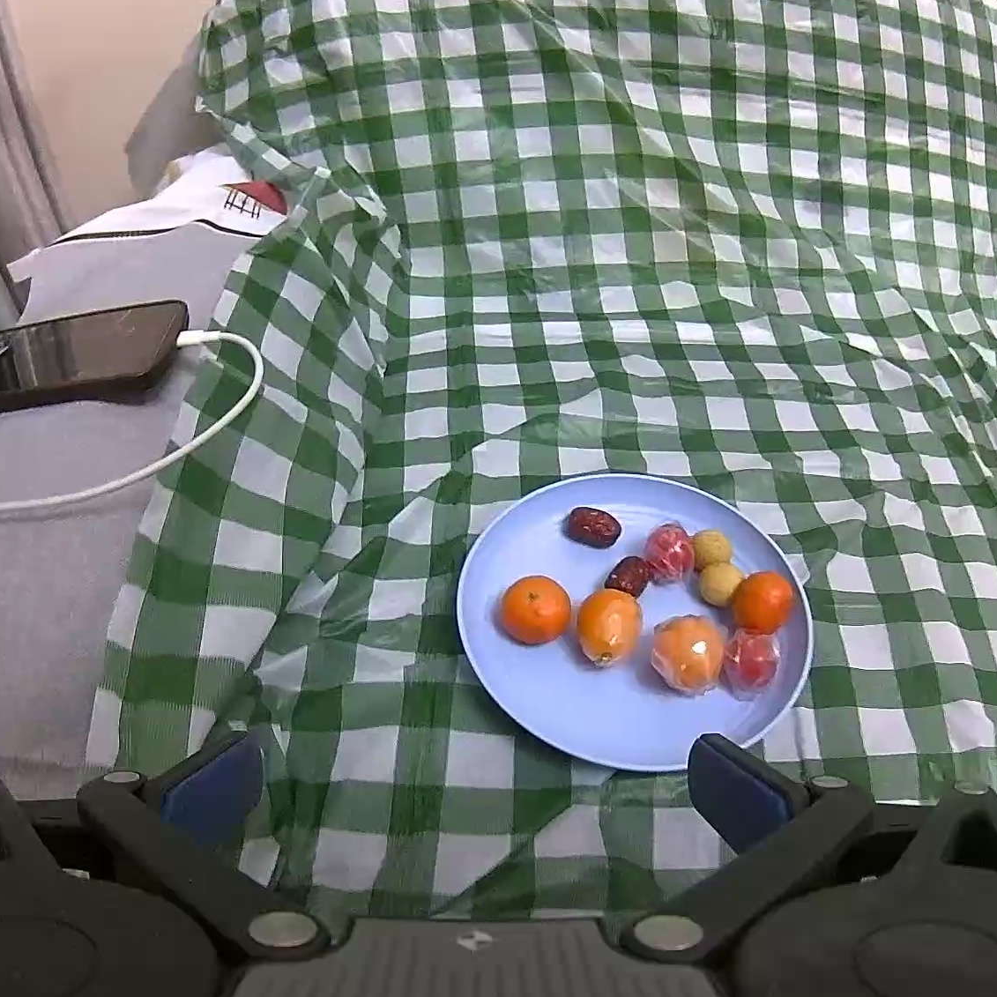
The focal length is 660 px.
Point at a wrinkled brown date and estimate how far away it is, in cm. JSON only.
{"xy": [589, 526], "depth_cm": 38.7}
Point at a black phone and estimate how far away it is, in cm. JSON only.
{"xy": [104, 355], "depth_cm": 28.2}
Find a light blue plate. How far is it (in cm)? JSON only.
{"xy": [619, 717], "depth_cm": 32.8}
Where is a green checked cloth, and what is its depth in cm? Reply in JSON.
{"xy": [863, 267], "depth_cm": 55.0}
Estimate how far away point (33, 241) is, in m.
0.655
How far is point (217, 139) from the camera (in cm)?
50.2
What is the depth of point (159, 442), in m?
0.285
